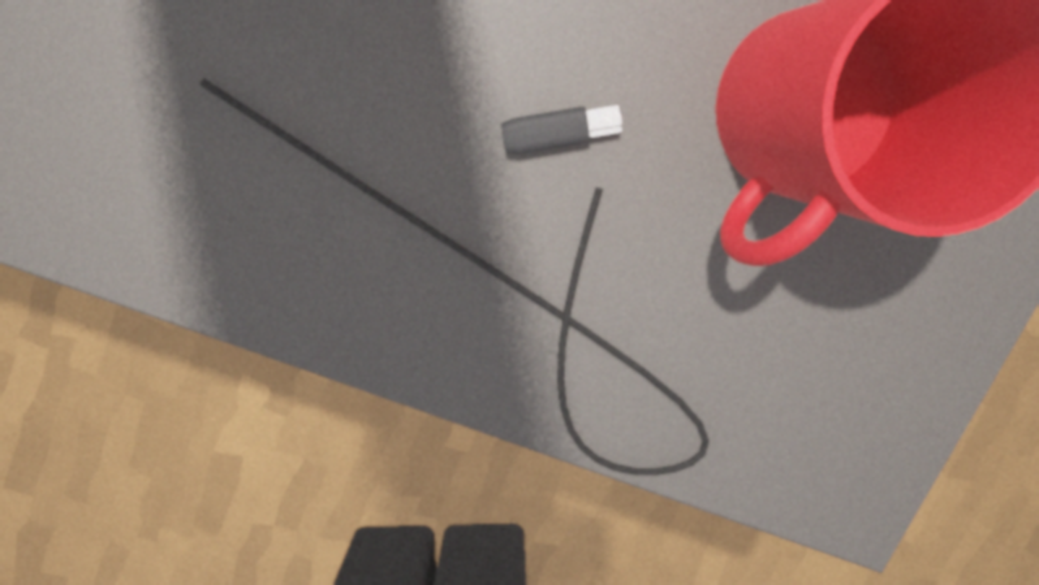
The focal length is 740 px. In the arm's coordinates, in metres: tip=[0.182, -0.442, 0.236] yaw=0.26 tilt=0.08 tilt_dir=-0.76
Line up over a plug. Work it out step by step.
Plug: pixel (559, 129)
Going straight down, the gripper lands at: (467, 228)
Error right in the image ≈ 0.043 m
Error up in the image ≈ 0.046 m
Image right, in the arm's axes = (cos(yaw), sin(yaw)) = (cos(0.26), sin(0.26)) = (0.966, 0.257)
Image up, in the arm's axes = (-sin(yaw), cos(yaw)) = (-0.257, 0.966)
Move = error right × image right + error up × image up = 0.043 × (0.966, 0.257) + 0.046 × (-0.257, 0.966) = (0.030, 0.055) m
New position = tip + move = (0.182, -0.442) + (0.030, 0.055) = (0.212, -0.387) m
Distance to move = √(0.030² + 0.055²) = 0.063 m
Already lined up (within 0.02 m)? 0.063 ≥ 0.02, so no
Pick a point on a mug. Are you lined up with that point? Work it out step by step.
Mug: pixel (895, 117)
Going straight down, the gripper lands at: (467, 228)
Error right in the image ≈ 0.202 m
Error up in the image ≈ 0.048 m
Image right, in the arm's axes = (cos(yaw), sin(yaw)) = (cos(0.26), sin(0.26)) = (0.966, 0.257)
Image up, in the arm's axes = (-sin(yaw), cos(yaw)) = (-0.257, 0.966)
Move = error right × image right + error up × image up = 0.202 × (0.966, 0.257) + 0.048 × (-0.257, 0.966) = (0.183, 0.098) m
New position = tip + move = (0.182, -0.442) + (0.183, 0.098) = (0.365, -0.344) m
Distance to move = √(0.183² + 0.098²) = 0.208 m
Lined up (within 0.02 m)? 0.208 ≥ 0.02, so no
